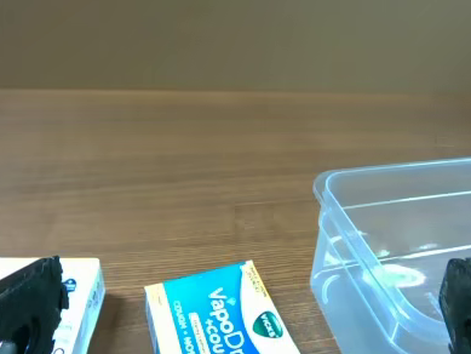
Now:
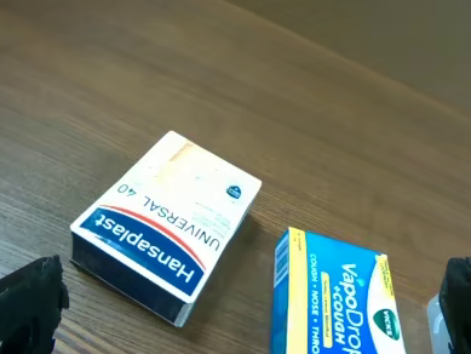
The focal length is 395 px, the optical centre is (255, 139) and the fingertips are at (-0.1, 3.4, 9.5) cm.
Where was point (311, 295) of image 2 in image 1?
[184, 343]
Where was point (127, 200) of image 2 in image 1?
out of view
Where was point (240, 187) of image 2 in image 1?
[74, 277]
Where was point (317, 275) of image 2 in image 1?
[185, 320]
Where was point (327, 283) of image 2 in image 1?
[197, 321]
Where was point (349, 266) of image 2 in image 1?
[215, 292]
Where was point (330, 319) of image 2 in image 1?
out of view
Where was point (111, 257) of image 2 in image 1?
out of view
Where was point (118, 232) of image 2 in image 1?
out of view
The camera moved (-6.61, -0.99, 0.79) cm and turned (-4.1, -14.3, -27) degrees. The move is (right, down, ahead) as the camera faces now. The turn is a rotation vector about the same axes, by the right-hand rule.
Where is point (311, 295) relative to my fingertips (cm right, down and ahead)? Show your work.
Match in image 1: (184, 343)
Lens distortion: small
Without the rotation = (184, 343) rotated by (4.1, 14.3, 27) degrees = (208, 274)
Parallax in x = 208 - 311 = -103 px
Pixels from centre = 208 - 255 = -47 px
Depth = (focal length · move right - pixels from centre · move ahead) / parallax = (395 · (-6.61) - (-47) · 0.79) / (-103) = (-2610.95 - (-37.13)) / (-103) = -2573.82 / (-103) = 25.0 cm
Right of the camera = (x - centre x) · depth / focal length = (311 - 255) · 25.0 / 395 = 3.5 cm
Down from the camera = (y - centre y) · depth / focal length = (295 - 139) · 25.0 / 395 = 9.9 cm
Offset = (right, down, depth) - fingertips = (3.5, 9.9, 25.0) - (-0.1, 3.4, 9.5) = (3.6, 6.5, 15.5) cm
Would closing now pinch that exact spot? no
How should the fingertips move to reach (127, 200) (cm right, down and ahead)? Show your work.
Match in image 1: out of view, so can't triangulate
Depth ≈ 23.5 cm
Right of the camera = (x - centre x) · depth / focal length = (127 - 255) · 23.5 / 395 = -7.6 cm
Down from the camera = (y - centre y) · depth / focal length = (200 - 139) · 23.5 / 395 = 3.6 cm
Offset = (right, down, depth) - fingertips = (-7.6, 3.6, 23.5) - (-0.1, 3.4, 9.5) = (-7.5, 0.2, 14.0) cm
Would closing now pinch that exact spot? no
